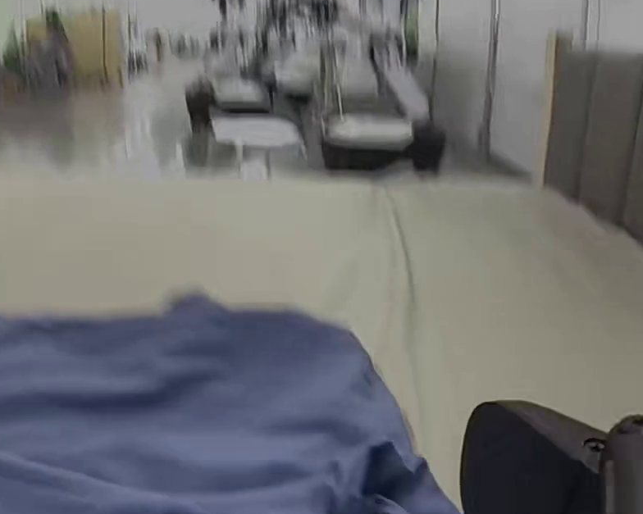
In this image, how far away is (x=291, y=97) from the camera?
15.873 ft

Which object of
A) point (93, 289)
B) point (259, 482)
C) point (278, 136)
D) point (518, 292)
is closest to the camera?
point (259, 482)

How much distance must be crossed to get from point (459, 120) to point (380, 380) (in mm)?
3792

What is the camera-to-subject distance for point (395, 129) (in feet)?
8.451

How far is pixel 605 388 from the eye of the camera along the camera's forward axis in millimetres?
454

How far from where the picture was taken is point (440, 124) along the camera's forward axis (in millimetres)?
4175

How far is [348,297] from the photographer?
0.603 metres

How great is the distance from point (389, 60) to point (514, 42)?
44.09 inches

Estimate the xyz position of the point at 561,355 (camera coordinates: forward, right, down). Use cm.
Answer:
(51.0, 28.5, 11.9)

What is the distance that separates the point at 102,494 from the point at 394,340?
0.342 metres

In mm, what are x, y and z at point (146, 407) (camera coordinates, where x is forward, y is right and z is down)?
(368, -143, 133)

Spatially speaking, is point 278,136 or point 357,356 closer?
point 357,356

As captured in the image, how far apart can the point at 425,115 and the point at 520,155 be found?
84.9 cm

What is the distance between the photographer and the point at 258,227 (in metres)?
0.792

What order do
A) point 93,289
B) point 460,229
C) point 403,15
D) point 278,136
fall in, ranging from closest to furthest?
point 93,289, point 460,229, point 278,136, point 403,15

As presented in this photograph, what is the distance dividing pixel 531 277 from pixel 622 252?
27.7 cm

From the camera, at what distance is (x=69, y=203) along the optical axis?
0.799 metres

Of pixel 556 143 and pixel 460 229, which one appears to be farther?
pixel 556 143

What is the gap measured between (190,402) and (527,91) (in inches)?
122.17

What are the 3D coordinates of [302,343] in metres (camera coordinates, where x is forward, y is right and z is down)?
(0.446, -0.017, 0.083)

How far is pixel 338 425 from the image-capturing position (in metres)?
0.369

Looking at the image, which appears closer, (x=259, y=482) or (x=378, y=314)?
(x=259, y=482)

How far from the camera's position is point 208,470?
31.3cm
